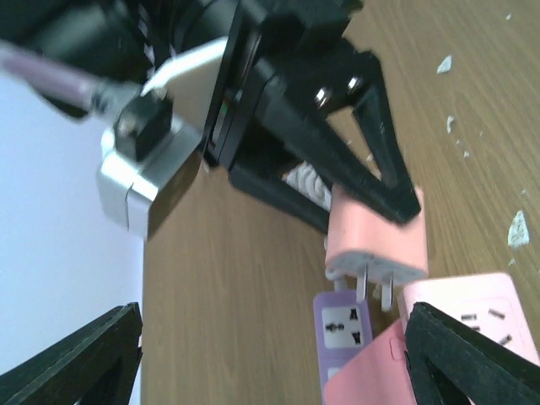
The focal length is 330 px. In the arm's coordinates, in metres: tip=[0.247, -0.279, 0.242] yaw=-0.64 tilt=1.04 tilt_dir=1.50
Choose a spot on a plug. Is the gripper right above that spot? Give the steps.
Plug: at (375, 244)
Spot straight below the gripper: (475, 326)
Gap right in the picture ≈ 0.012 m (as if seen from straight overhead; perspective puts the point's pixel left of the landing spot)
Gap up in the picture ≈ 0.031 m
Picture right, in the arm's axes = (cos(yaw), sin(yaw)) = (cos(-0.64), sin(-0.64)) = (0.802, -0.597)
Picture up, in the arm's axes = (-sin(yaw), cos(yaw)) = (0.597, 0.802)
Move = gap right * picture right + gap up * picture up = 0.012 * (0.802, -0.597) + 0.031 * (0.597, 0.802) = (0.028, 0.018) m
New position = tip + move = (0.247, -0.279) + (0.028, 0.018) = (0.275, -0.261) m
Distance to move = sqrt(0.028^2 + 0.018^2) = 0.033 m
Lined up (within 0.02 m)? 0.033 >= 0.02, so no
